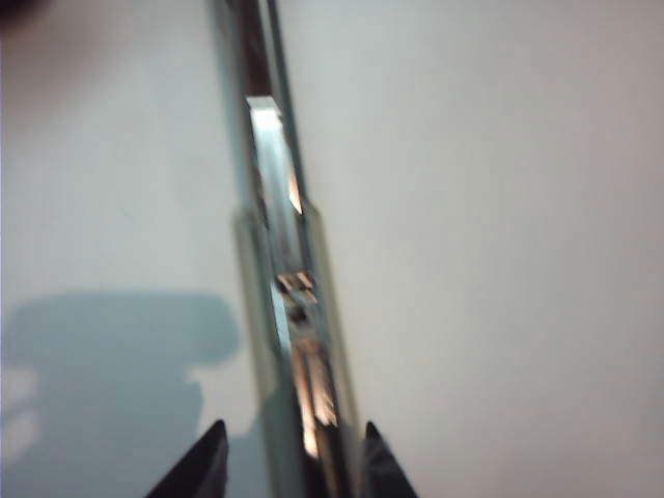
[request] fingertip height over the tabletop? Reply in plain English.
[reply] To bring its tips level with the tabletop, the hand must descend 9.5 cm.
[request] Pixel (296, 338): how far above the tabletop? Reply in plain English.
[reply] Relative to the tabletop, the height of pixel (296, 338) is 2.8 cm.
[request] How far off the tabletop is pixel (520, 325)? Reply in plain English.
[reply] Measured up from the tabletop, pixel (520, 325) is at 0.0 cm.
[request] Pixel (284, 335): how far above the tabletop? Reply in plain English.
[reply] Measured up from the tabletop, pixel (284, 335) is at 2.8 cm.
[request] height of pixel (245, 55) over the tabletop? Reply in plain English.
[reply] Measured up from the tabletop, pixel (245, 55) is at 3.2 cm.
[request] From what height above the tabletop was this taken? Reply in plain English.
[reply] The camera is 19.6 cm above the tabletop.
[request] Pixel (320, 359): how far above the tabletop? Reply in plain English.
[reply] Measured up from the tabletop, pixel (320, 359) is at 2.8 cm.
